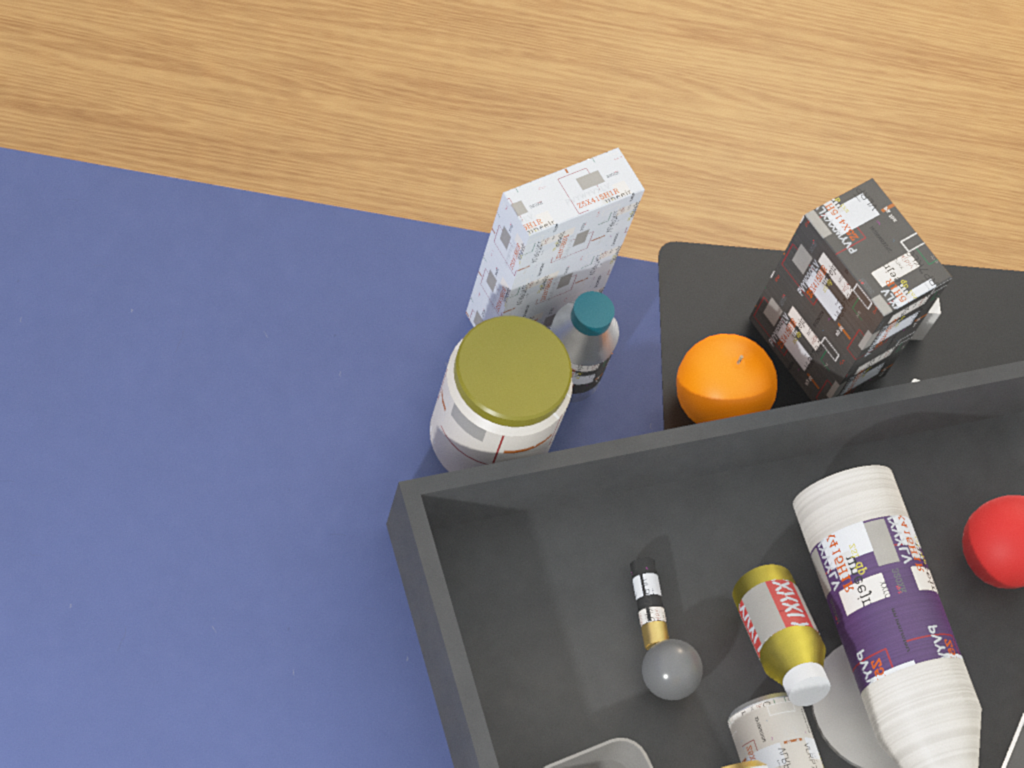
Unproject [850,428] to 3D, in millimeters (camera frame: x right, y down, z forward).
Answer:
(253, 33, 1730)

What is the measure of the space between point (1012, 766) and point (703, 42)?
1.30m

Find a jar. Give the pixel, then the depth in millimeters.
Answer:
(501, 394), 1608 millimeters

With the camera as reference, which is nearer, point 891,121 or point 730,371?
point 730,371

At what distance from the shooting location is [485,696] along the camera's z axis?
162.6 cm

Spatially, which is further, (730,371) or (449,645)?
(730,371)

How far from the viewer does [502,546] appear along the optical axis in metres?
1.68

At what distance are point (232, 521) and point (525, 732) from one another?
10.15 inches

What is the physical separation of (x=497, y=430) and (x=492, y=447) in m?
0.02

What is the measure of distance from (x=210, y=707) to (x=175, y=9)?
1217 millimetres

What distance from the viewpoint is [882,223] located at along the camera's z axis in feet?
5.49

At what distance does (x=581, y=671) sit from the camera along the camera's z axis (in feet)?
5.40

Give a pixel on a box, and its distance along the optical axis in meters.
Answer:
[848,293], 1.664 meters

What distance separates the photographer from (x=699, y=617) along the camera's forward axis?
168.1 cm

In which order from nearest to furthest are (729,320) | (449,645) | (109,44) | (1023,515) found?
(449,645)
(1023,515)
(729,320)
(109,44)

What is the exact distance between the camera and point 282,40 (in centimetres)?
261.6

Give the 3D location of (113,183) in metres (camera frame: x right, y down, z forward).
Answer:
(-0.304, -0.153, 1.767)

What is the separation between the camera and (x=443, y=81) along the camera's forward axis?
2627 mm

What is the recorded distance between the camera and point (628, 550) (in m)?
1.70
